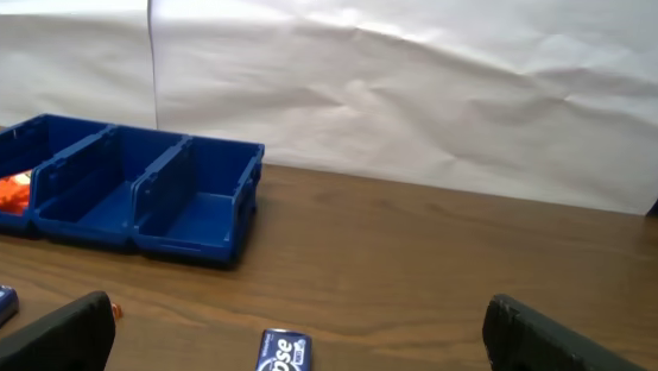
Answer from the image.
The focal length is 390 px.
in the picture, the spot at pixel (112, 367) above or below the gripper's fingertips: Below.
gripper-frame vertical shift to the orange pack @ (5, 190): 132mm down.
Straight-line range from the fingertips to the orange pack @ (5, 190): 434mm.
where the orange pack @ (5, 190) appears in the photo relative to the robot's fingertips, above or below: Above.
